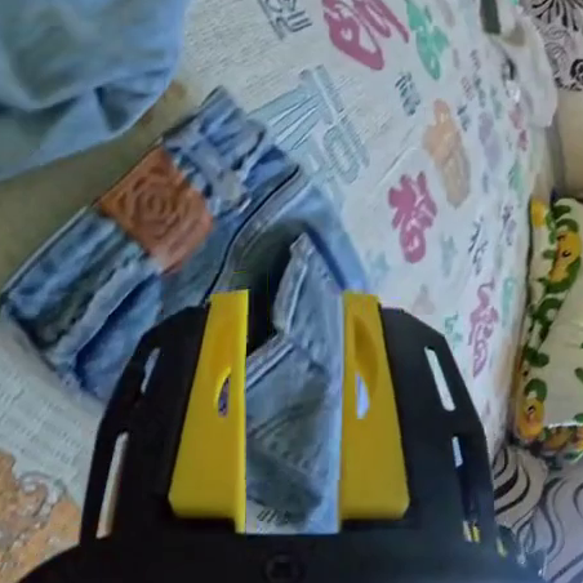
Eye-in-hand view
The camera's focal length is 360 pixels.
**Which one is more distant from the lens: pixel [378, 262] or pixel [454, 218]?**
pixel [454, 218]

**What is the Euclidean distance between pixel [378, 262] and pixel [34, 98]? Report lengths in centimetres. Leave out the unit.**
40.1

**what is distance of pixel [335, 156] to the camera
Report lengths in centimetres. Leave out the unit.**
38.6

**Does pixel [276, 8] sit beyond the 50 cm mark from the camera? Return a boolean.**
False

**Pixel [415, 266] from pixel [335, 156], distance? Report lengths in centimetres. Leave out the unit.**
22.2

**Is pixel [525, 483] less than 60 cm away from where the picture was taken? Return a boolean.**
False

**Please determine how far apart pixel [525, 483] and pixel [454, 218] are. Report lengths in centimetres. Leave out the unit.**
106.4

